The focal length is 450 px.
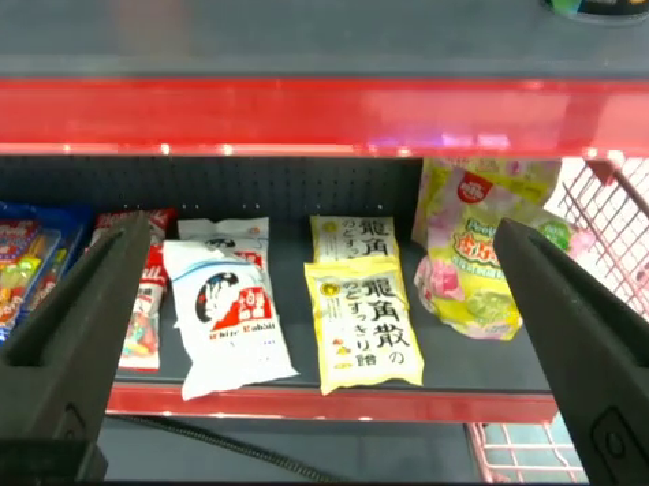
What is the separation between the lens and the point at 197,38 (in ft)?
0.749

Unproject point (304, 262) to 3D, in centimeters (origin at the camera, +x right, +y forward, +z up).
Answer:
(-2.7, 57.3, -2.6)

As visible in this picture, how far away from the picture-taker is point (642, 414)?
0.078 meters

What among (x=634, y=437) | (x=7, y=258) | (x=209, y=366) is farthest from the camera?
(x=7, y=258)

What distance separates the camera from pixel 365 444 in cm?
71.6

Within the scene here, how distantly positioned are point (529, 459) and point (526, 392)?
0.327 m

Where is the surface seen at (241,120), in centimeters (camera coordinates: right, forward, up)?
(-4.0, 21.5, 5.9)

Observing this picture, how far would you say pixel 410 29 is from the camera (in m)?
0.238

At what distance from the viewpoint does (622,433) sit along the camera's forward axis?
3.25 inches

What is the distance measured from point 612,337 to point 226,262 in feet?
1.425

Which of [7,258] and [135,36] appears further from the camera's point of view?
[7,258]

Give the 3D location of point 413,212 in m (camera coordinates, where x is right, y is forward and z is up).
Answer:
(0.119, 0.621, 0.041)

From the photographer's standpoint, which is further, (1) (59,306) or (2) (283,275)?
(2) (283,275)

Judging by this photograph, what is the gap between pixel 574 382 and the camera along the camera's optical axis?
9.7 cm

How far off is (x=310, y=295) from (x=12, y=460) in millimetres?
472

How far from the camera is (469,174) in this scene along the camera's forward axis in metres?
0.471

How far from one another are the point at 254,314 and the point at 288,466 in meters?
0.345

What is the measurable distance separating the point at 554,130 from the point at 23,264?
0.564m

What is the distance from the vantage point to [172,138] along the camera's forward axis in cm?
21.7

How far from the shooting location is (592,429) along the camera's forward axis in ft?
0.300

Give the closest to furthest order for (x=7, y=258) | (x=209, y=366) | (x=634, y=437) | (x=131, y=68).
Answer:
1. (x=634, y=437)
2. (x=131, y=68)
3. (x=209, y=366)
4. (x=7, y=258)

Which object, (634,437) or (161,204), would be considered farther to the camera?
(161,204)

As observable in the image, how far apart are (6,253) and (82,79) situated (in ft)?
1.421
